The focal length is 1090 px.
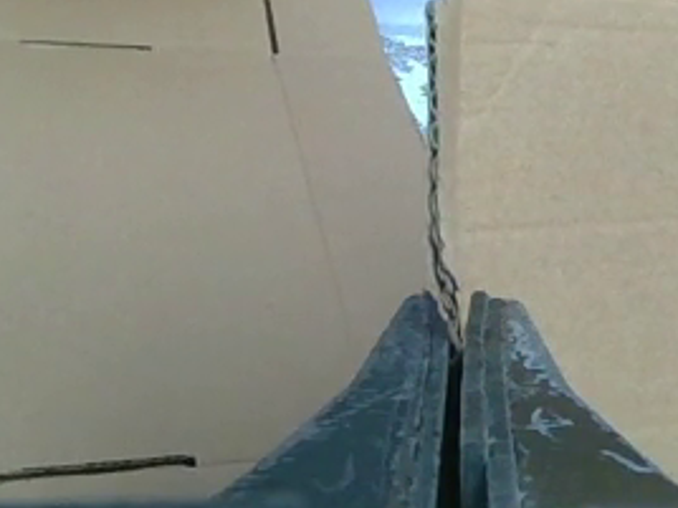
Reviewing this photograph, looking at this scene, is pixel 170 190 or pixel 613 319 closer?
pixel 613 319

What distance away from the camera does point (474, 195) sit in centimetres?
17.3

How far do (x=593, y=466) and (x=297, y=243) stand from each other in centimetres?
36.6

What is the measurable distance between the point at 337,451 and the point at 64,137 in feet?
1.344

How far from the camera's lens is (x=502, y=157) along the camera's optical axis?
174 mm

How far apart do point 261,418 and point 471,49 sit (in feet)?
0.757

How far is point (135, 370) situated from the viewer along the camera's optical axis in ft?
1.269

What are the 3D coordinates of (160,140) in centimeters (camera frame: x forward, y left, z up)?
(48.7, 7.6, 5.0)

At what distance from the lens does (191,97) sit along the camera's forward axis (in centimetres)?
51.5

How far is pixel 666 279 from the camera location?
0.186 meters

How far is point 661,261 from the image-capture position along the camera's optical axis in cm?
18.5

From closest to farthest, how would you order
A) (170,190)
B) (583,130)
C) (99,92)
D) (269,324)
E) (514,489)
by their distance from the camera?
(514,489), (583,130), (269,324), (170,190), (99,92)

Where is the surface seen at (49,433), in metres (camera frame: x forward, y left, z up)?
(0.363, 0.090, -0.056)

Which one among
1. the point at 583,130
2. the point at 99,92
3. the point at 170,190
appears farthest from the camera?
the point at 99,92

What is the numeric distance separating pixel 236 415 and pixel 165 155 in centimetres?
14.6

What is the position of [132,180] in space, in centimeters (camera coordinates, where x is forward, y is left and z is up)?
(46.4, 8.3, 3.1)

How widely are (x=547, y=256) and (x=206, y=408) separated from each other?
0.723 feet

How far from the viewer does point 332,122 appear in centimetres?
51.8

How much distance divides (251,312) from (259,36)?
200mm

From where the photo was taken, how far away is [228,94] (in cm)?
52.2

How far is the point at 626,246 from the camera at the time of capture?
0.182 meters

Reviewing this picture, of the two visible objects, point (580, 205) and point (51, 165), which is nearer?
point (580, 205)

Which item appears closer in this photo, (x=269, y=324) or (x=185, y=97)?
(x=269, y=324)
